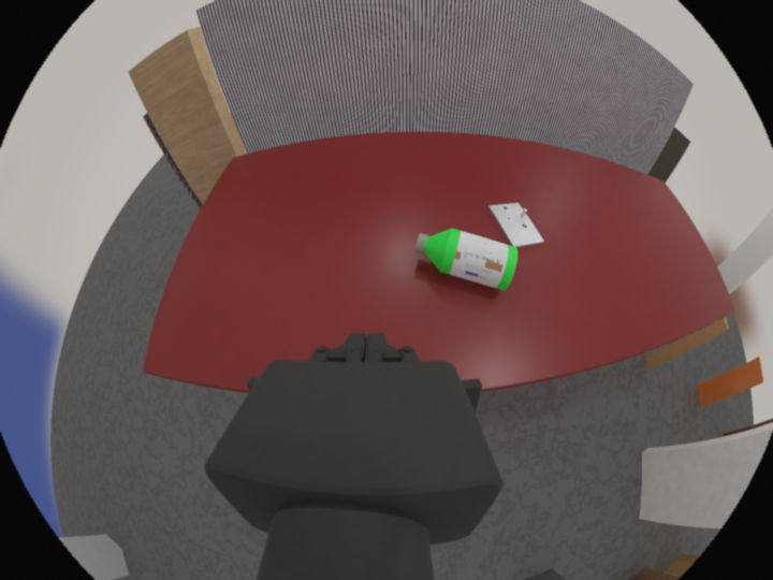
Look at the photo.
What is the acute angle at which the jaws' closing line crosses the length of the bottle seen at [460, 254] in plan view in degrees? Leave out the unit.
21
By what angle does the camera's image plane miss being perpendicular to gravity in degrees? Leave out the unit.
29
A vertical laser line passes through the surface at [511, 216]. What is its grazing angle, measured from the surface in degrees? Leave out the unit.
90
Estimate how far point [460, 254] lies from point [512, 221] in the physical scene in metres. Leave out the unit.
0.192
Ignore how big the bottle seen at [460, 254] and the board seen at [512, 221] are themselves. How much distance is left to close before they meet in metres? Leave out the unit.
0.046
